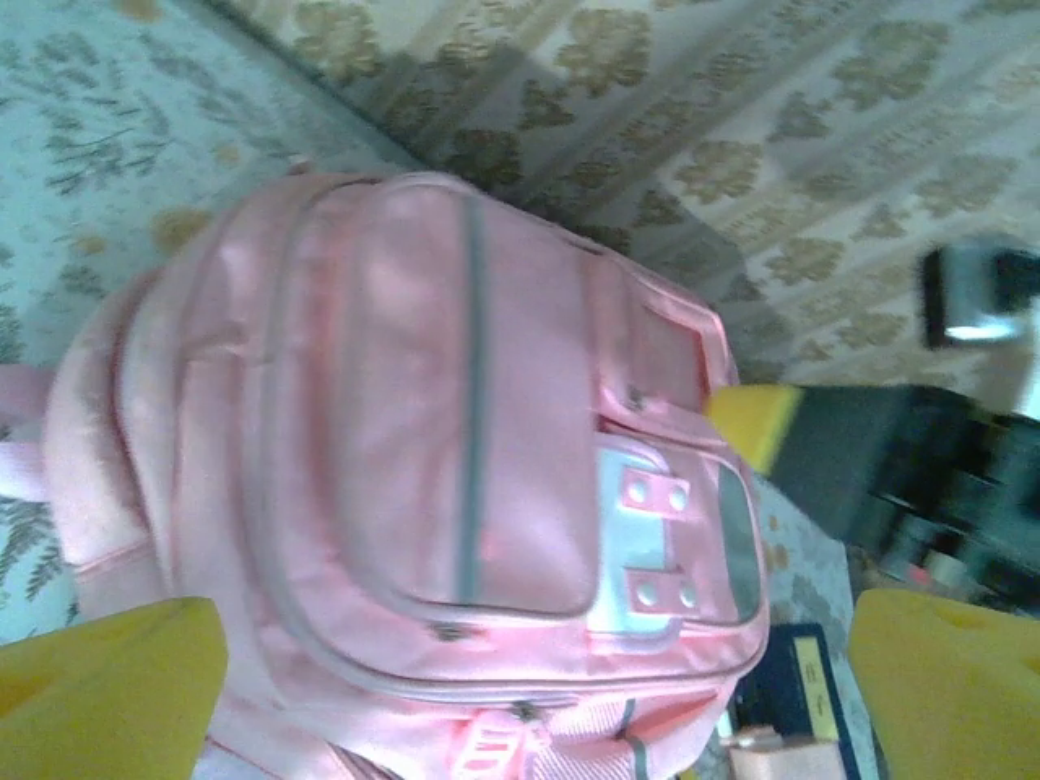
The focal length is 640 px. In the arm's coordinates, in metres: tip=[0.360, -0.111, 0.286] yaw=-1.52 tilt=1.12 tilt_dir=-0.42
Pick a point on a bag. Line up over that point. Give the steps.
Bag: pixel (395, 423)
Spot straight below the gripper: (195, 671)
Error right in the image ~ 0.057 m
Error up in the image ~ 0.099 m
Image right, in the arm's axes = (cos(yaw), sin(yaw)) = (cos(-1.52), sin(-1.52)) = (0.051, -0.999)
Image up, in the arm's axes = (-sin(yaw), cos(yaw)) = (0.999, 0.051)
Move = error right * image right + error up * image up = 0.057 * (0.051, -0.999) + 0.099 * (0.999, 0.051) = (0.102, -0.052) m
New position = tip + move = (0.360, -0.111) + (0.102, -0.052) = (0.462, -0.163) m
Length of the move = sqrt(0.102**2 + (-0.052)**2) = 0.114 m
Lined up before the move (within 0.02 m)? 0.114 >= 0.02, so no
